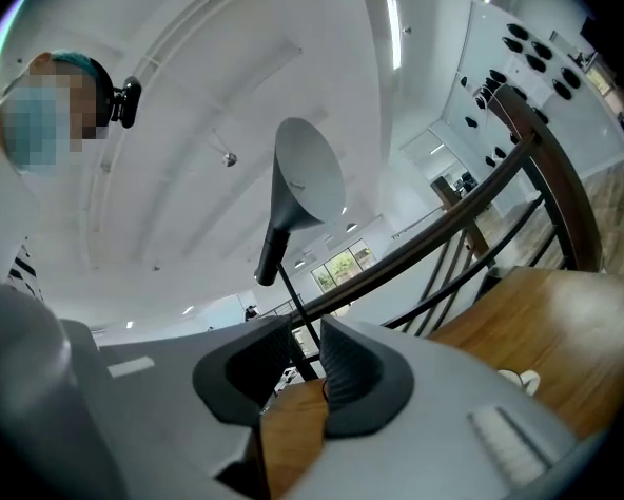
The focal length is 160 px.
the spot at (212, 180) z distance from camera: 9 feet
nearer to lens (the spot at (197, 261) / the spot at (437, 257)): the spot at (437, 257)
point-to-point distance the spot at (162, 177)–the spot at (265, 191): 8 feet
